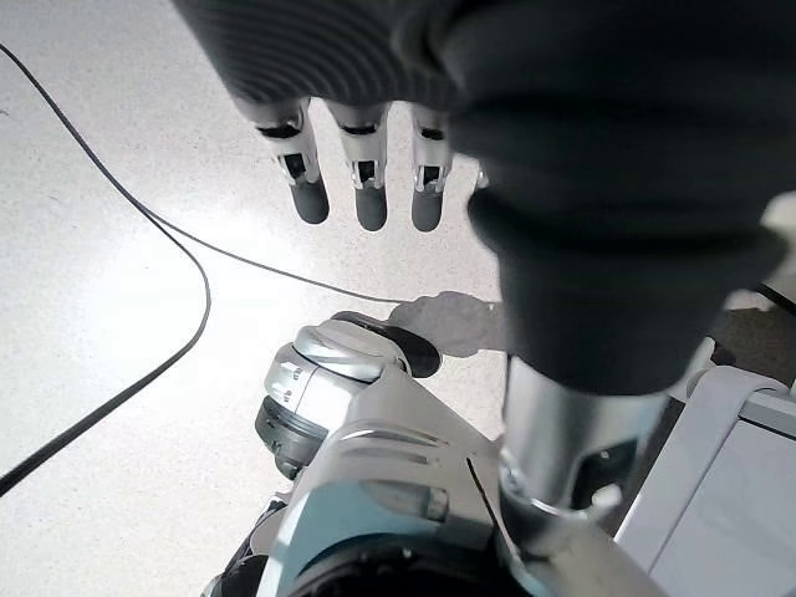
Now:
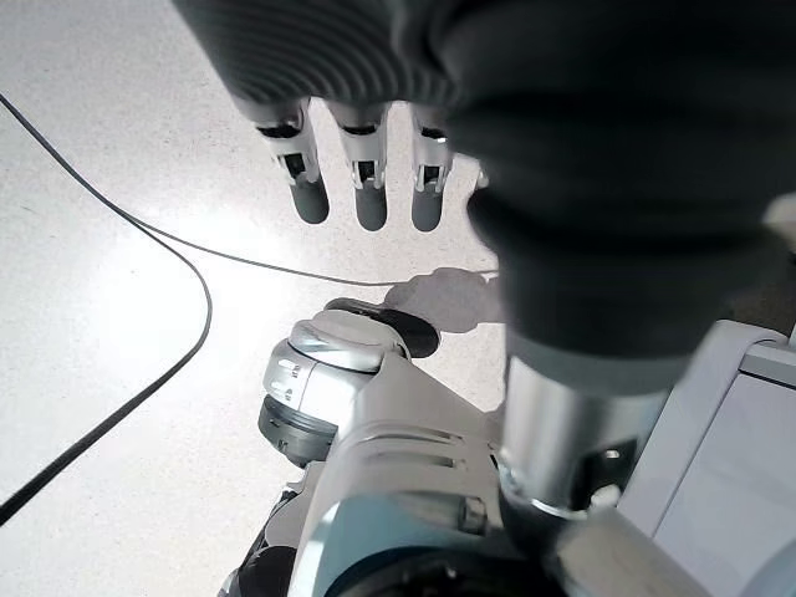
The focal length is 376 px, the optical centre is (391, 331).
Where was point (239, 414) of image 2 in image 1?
[234, 419]
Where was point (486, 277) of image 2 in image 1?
[491, 305]
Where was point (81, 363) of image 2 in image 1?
[84, 353]
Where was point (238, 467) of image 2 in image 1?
[227, 471]
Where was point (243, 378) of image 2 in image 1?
[242, 382]
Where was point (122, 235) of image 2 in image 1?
[141, 232]
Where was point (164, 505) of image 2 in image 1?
[148, 505]
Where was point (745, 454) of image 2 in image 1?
[742, 503]
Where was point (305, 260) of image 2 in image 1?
[316, 271]
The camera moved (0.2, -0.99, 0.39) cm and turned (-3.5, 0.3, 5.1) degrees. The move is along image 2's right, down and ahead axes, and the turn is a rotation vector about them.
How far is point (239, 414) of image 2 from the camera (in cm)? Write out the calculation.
In image 1: (234, 419)
Lens distortion: small
Without the rotation = (234, 419) rotated by (3.5, -0.3, -5.1) degrees = (241, 409)
Parallax in y = 409 − 414 = -5 px, too small to triangulate
Estimated depth ≈ 61.1 cm
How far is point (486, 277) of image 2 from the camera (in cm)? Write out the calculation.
In image 1: (491, 305)
Lens distortion: small
Without the rotation = (491, 305) rotated by (3.5, -0.3, -5.1) degrees = (486, 273)
Parallax in y = 273 − 277 = -4 px, too small to triangulate
Estimated depth ≈ 66.9 cm
